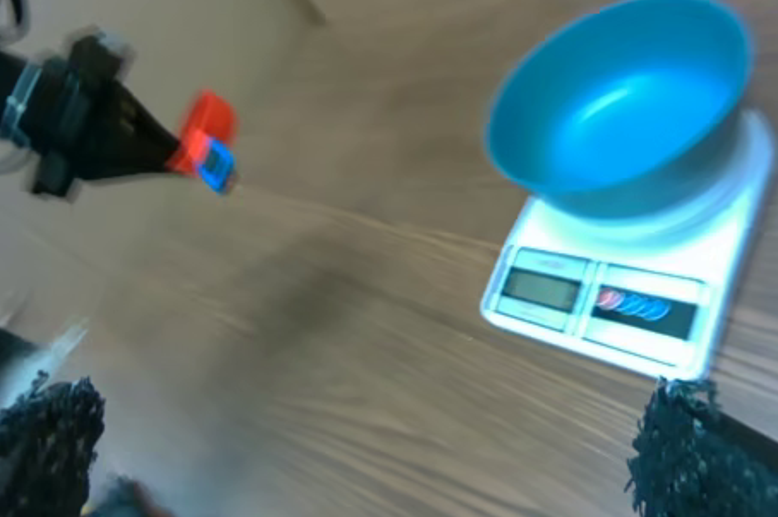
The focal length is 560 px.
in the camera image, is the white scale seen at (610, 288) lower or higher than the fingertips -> In the camera image, the white scale seen at (610, 288) appears higher than the fingertips.
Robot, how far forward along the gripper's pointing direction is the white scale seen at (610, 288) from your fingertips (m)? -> 0.242 m from the fingertips.
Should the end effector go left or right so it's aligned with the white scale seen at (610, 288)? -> For the white scale seen at (610, 288), it's right.
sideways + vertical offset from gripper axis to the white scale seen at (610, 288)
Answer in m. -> Go 0.154 m to the right and 0.129 m down.
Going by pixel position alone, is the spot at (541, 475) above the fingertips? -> No.
